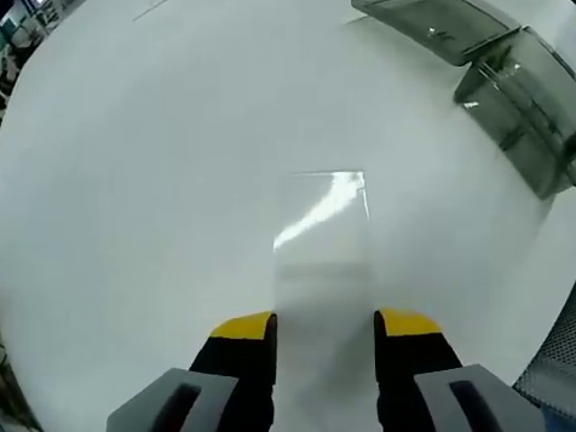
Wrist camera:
Camera-to-spot at pixel <450, 390> range? I need it in centimeters. A rough figure will do.
4
I'm trying to figure out if the spot at pixel <368, 59> or the spot at pixel <301, 314> is closer to the camera. Which?
spot at pixel <301, 314>
The spot at pixel <339, 253>: less than 10 cm from camera?
No
I need to know if the spot at pixel <458, 117> is closer than 6.3 cm to the camera.
No
What's the distance from my viewpoint to the spot at pixel <478, 314>? I need it in centimeters. A rough figure will do.
12
Taking depth into account, what's the distance between the spot at pixel <368, 59> and the spot at pixel <478, 314>? I need it in centimeters. A rough figure will do.
20
For this image, determine the depth of the spot at pixel <156, 317>. I need it in centimeters. A rough figure will do.
14
Using depth, how far is the spot at pixel <301, 314> from the spot at pixel <458, 117>? I need it in centimeters. A rough figure will do.
18
